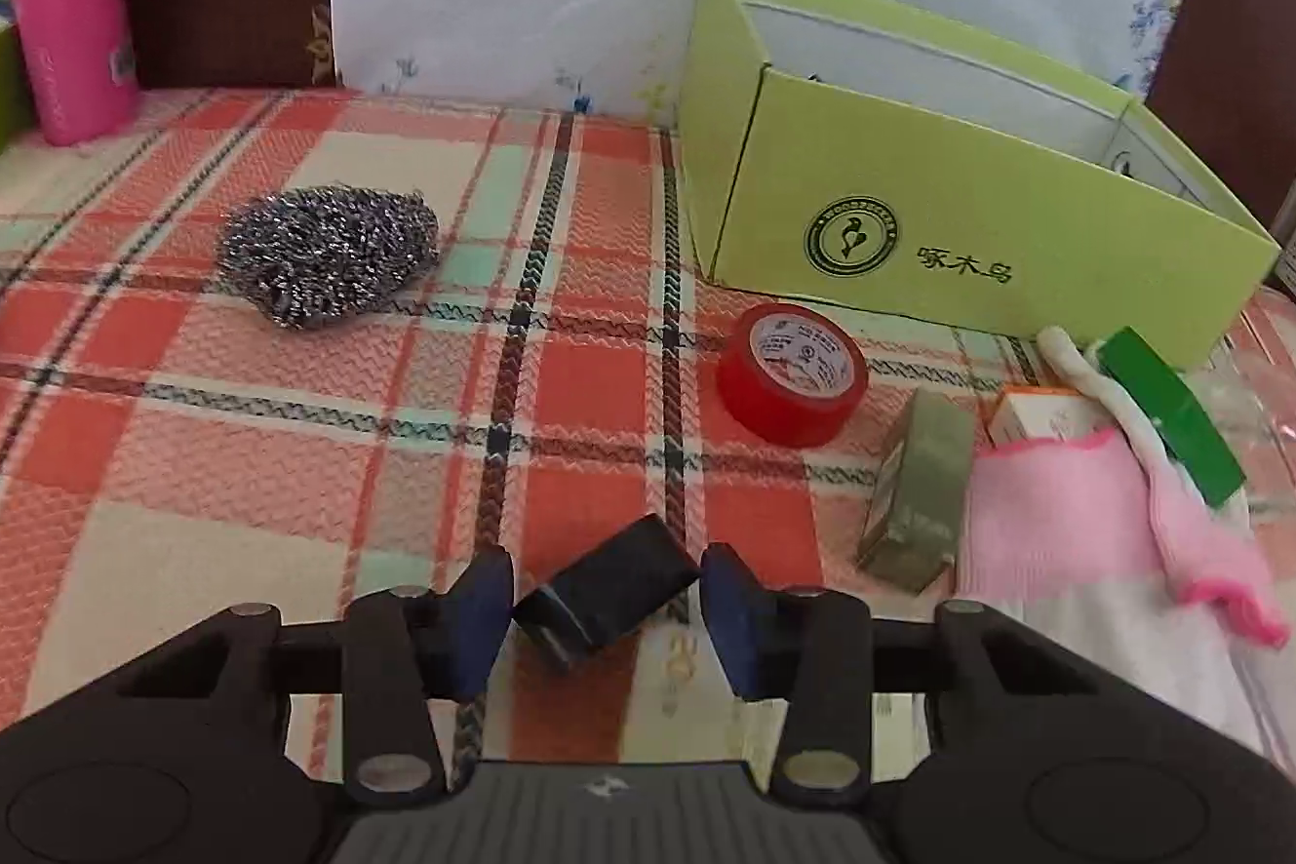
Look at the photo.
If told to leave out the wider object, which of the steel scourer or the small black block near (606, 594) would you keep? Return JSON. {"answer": "the small black block"}
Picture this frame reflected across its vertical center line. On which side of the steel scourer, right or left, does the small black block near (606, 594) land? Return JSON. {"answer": "left"}
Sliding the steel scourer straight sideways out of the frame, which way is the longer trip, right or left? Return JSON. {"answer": "right"}
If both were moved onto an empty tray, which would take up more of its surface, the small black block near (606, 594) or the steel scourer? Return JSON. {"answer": "the steel scourer"}
